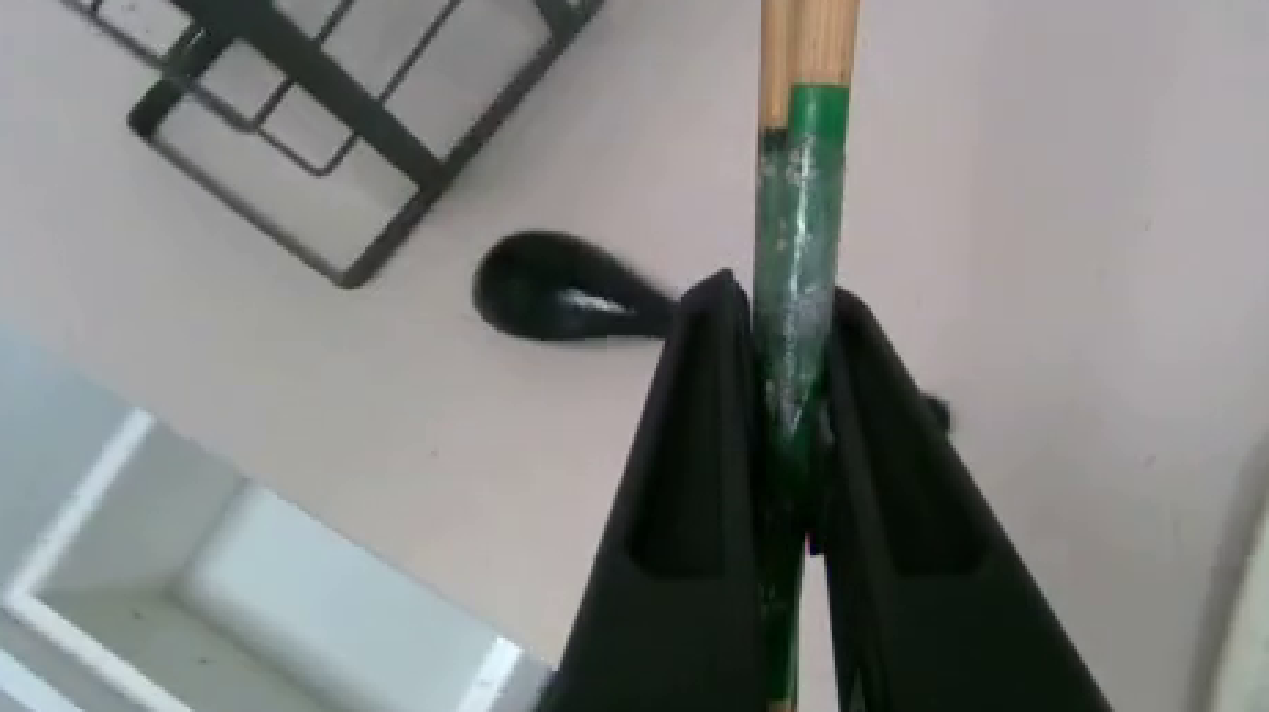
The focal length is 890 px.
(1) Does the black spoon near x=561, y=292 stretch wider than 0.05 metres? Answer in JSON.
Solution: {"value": false}
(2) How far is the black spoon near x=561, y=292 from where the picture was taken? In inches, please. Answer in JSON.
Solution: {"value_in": 11.6}
